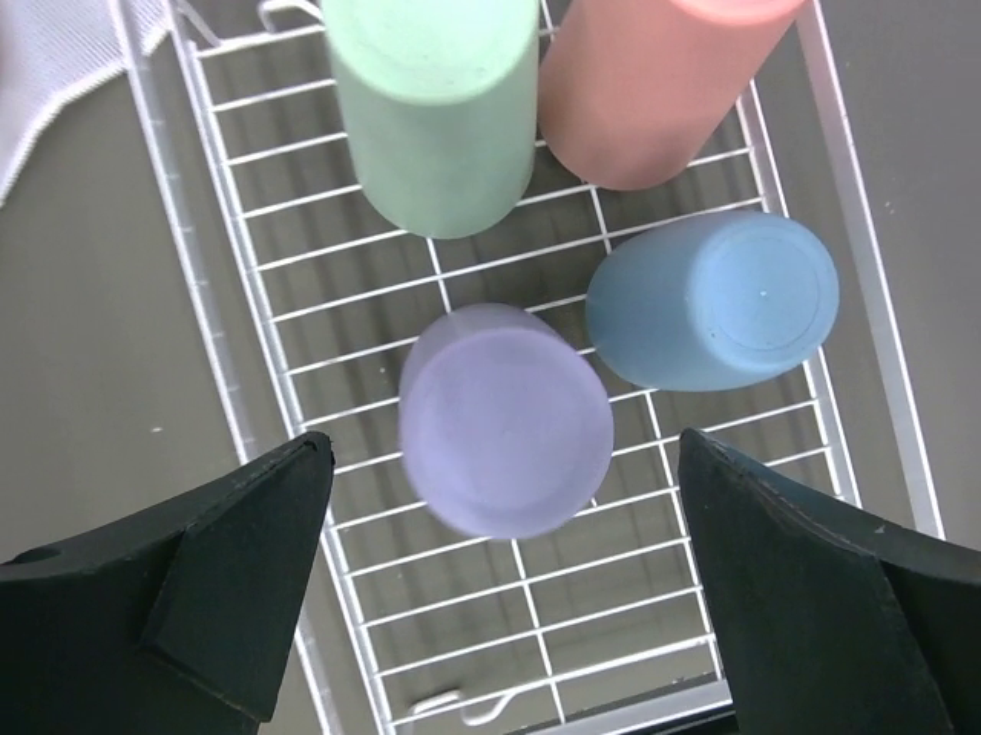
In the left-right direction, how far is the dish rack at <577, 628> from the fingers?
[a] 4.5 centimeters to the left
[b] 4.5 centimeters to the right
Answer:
b
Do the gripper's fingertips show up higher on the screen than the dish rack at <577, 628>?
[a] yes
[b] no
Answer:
a
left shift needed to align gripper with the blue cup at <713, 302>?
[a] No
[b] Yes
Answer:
a
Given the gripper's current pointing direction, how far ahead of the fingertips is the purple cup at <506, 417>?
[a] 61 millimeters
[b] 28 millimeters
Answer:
b
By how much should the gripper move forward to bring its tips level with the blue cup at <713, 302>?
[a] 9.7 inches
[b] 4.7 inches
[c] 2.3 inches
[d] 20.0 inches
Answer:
c
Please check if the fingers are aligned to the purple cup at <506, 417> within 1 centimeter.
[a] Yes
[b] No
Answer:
b
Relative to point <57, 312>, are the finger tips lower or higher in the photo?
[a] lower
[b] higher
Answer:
a
